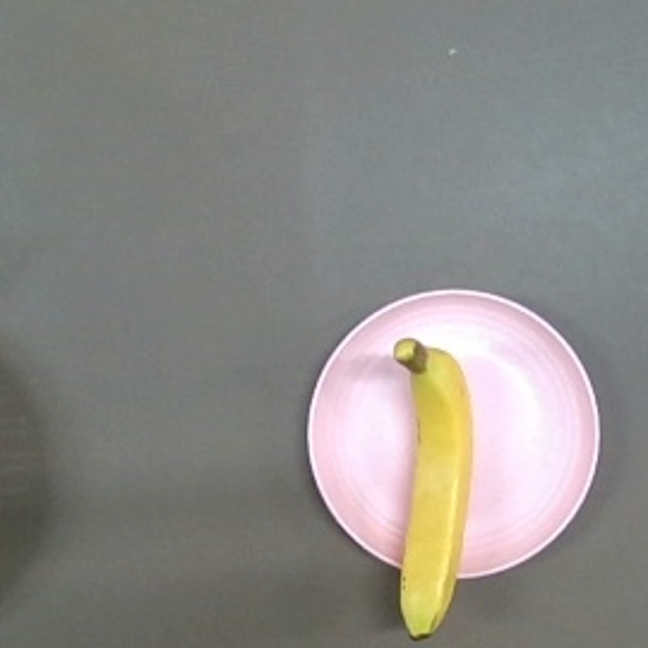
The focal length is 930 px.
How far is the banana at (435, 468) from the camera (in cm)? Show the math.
Real size: about 17.5 cm
Opposite edges: (432, 348), (439, 621)
Size in the image = sqrt((439 - 432)^2 + (621 - 348)^2) = 273 px
Depth = focal length * real size / size in the image = 930 * 17.5 / 273 = 59.6 cm
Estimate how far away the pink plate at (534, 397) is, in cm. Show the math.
Real size: about 19.7 cm
Opposite edges: (310, 407), (596, 456)
Size in the image = sqrt((596 - 310)^2 + (456 - 407)^2) = 290 px
Depth = focal length * real size / size in the image = 930 * 19.7 / 290 = 63.2 cm
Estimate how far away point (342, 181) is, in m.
0.639
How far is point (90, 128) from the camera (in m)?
0.639
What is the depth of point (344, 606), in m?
0.662
